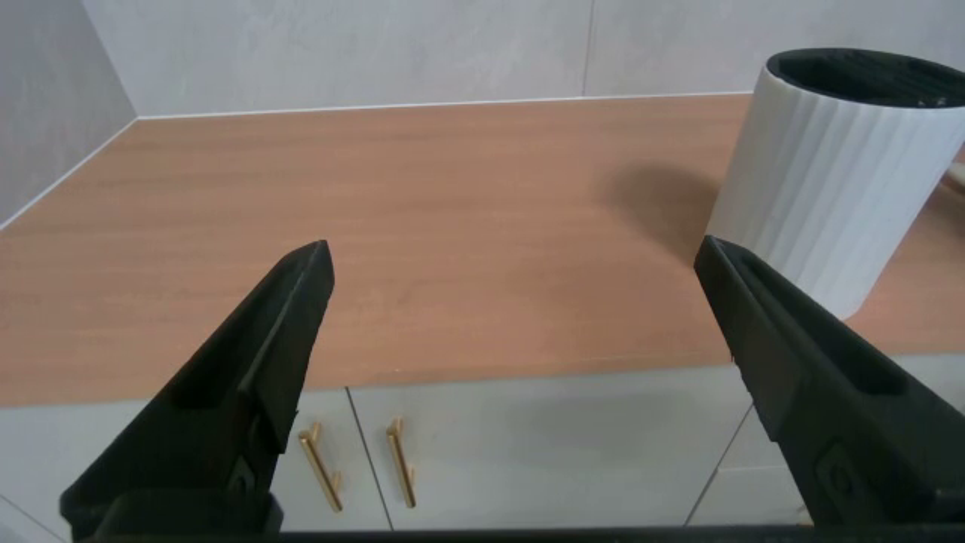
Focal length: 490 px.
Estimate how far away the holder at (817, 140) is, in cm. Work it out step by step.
Physical size ≈ 14.1 cm
Edge pixels: (753, 100), (921, 207)
Size in pixels = √((921 − 753)² + (207 − 100)²) = 199 px
Depth = focal length × physical size / size in pixels = 490 × 14.1 / 199 = 34.7 cm
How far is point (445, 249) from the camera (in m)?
0.523
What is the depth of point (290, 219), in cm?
57.4
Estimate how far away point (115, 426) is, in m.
0.416
